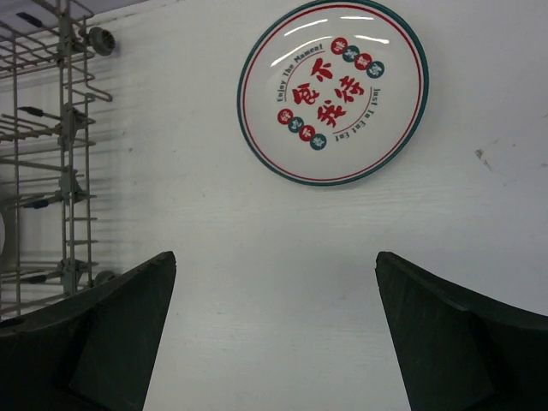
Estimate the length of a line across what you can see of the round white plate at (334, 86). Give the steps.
Actual span: about 20.0 cm
Opposite edges: (238, 92), (426, 92)
Span in pixels = 426 - 238 = 188 px
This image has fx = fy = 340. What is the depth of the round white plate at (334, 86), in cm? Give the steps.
Depth = focal length * actual span / span in pixels = 340 * 20.0 / 188 = 36.2 cm
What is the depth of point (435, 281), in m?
0.106
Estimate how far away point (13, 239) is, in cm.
51.3
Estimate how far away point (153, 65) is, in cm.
45.5
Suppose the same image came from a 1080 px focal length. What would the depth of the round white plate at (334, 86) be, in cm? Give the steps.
Depth = focal length * actual span / span in pixels = 1080 * 20.0 / 188 = 114.9 cm
